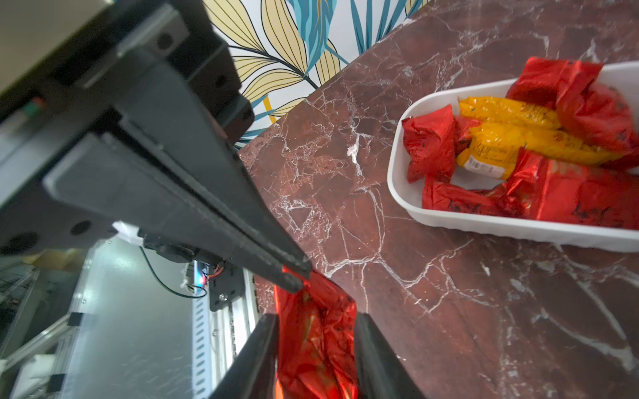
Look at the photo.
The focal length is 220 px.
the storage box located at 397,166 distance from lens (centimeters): 28.7
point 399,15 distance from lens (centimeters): 56.0
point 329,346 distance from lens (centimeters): 9.7
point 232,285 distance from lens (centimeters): 38.8
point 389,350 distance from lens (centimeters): 7.1
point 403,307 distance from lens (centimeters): 26.5
